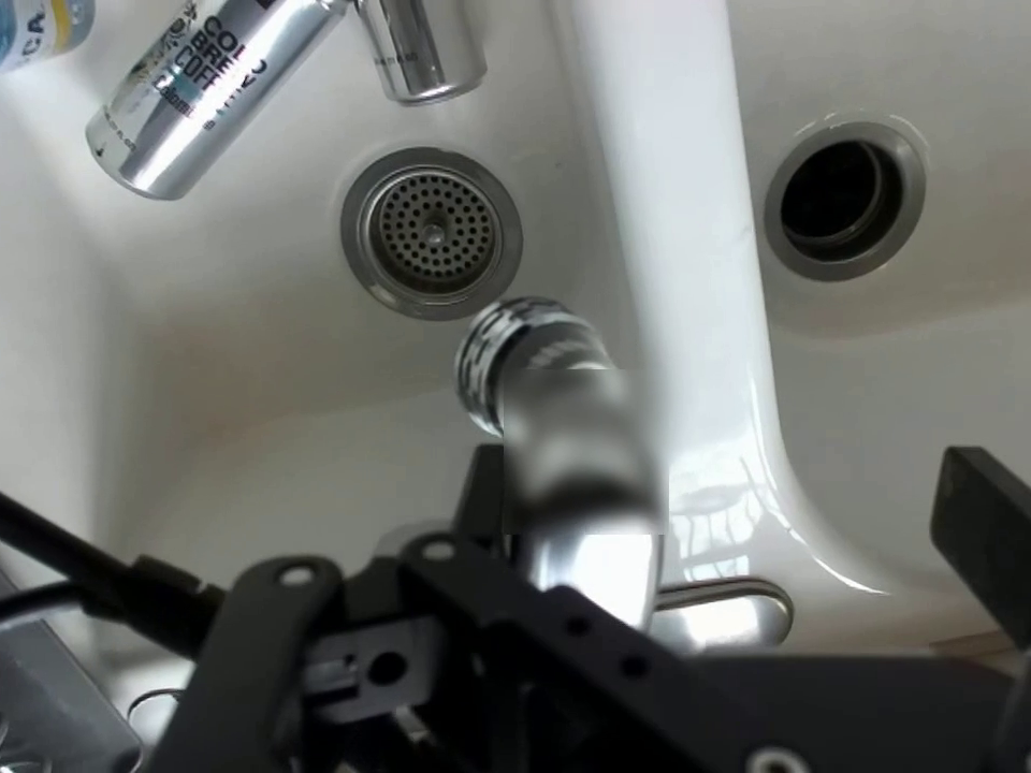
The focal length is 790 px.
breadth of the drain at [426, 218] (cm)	11
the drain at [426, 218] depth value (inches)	20
